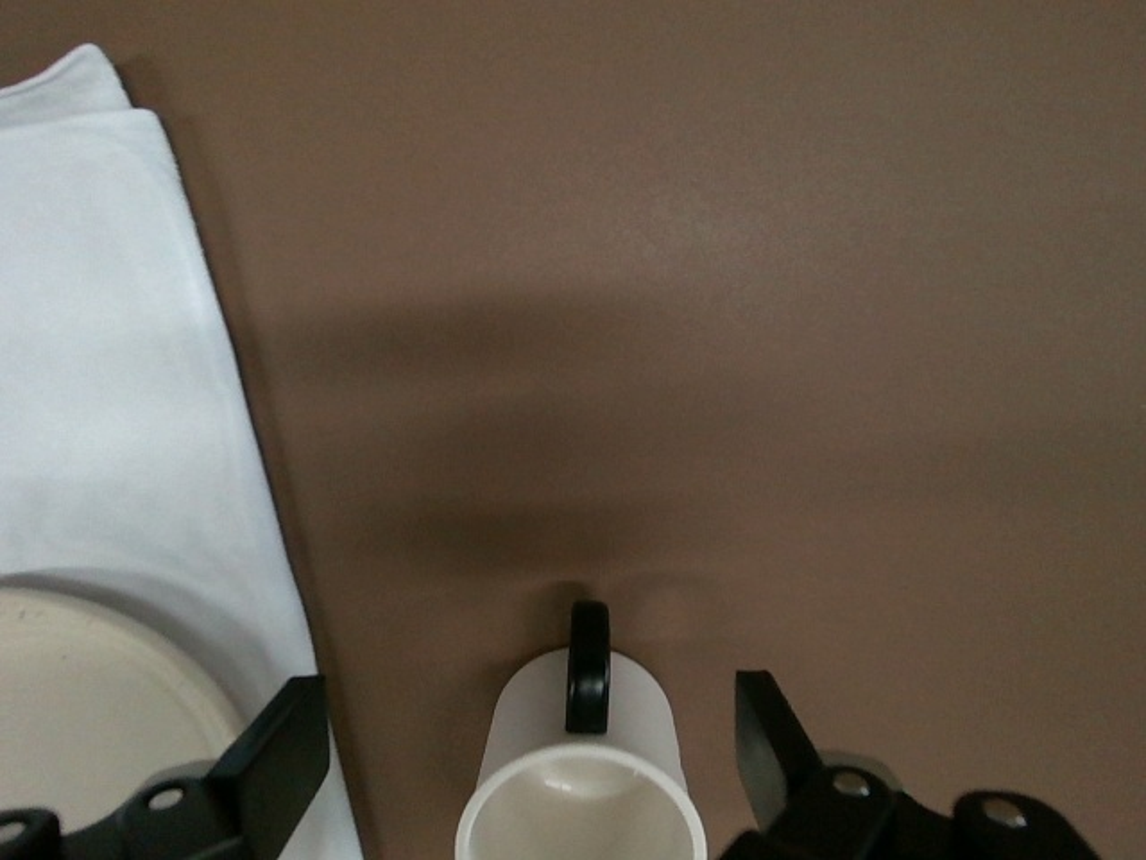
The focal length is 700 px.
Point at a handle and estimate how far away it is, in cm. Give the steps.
Position in the image: (586, 694)
Edges: (586, 734), (591, 601)
Span in the image = √((591 - 586)² + (734 - 601)²) = 133 px
Real span ≈ 5.3 cm
Distance = focal length × real span / span in the image = 700 × 5.3 / 133 = 27.9 cm
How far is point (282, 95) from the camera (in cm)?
29.1
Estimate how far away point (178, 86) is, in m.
0.291
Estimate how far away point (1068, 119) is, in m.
0.285
